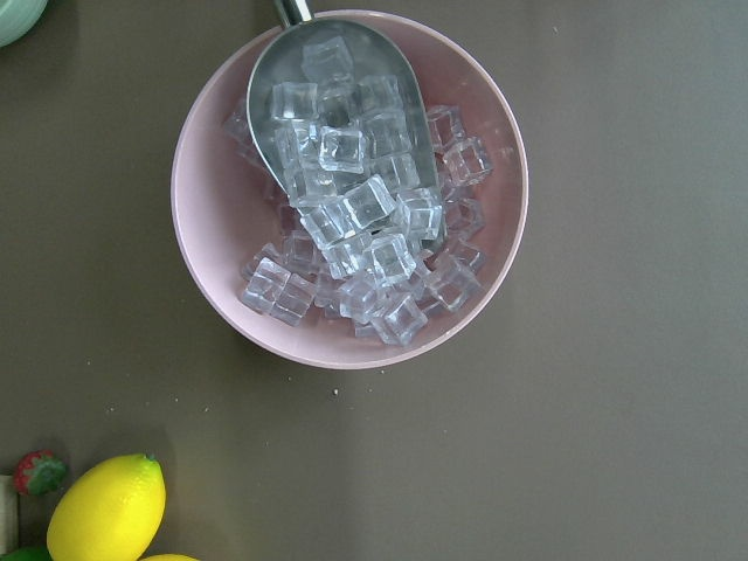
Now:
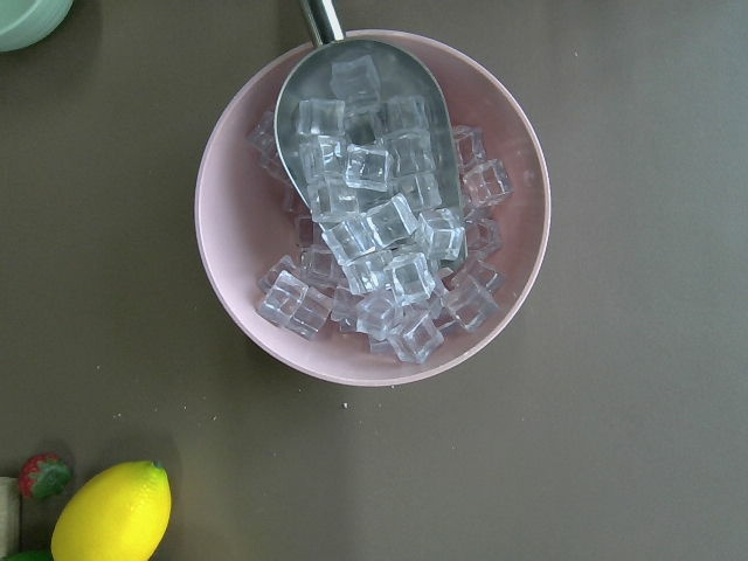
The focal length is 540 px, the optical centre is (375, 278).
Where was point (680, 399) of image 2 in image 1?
[672, 373]
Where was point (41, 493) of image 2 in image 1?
[36, 490]
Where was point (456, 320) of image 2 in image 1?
[439, 301]
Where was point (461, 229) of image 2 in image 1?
[439, 208]
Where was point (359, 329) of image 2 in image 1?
[343, 313]
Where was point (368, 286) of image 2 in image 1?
[349, 270]
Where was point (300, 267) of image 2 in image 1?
[283, 254]
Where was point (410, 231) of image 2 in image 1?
[387, 212]
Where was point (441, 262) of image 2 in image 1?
[422, 243]
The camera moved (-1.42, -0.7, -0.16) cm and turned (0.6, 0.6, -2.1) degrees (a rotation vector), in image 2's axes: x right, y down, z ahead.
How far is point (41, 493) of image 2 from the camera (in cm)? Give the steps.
Same point in image 1: (36, 490)
Lens distortion: small
With the camera's turn undone = (36, 490) rotated by (-0.6, -0.6, 2.1) degrees = (19, 485)
Parallax in x = 19 - 41 = -22 px
Pixels from centre = 19 - 375 = -356 px
Depth = (focal length * move right - pixels from centre * move ahead) / parallax = (540 * (-1.42) - (-356) * (-0.16)) / (-22) = (-766.8 - 56.96) / (-22) = -823.76 / (-22) = 37.4 cm
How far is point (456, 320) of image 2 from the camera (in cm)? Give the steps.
Same point in image 1: (439, 301)
Lens distortion: small
With the camera's turn undone = (439, 301) rotated by (-0.6, -0.6, 2.1) degrees = (432, 309)
Parallax in x = 432 - 456 = -24 px
Pixels from centre = 432 - 375 = 57 px
Depth = (focal length * move right - pixels from centre * move ahead) / parallax = (540 * (-1.42) - 57 * (-0.16)) / (-24) = (-766.8 - (-9.12)) / (-24) = -757.68 / (-24) = 31.6 cm
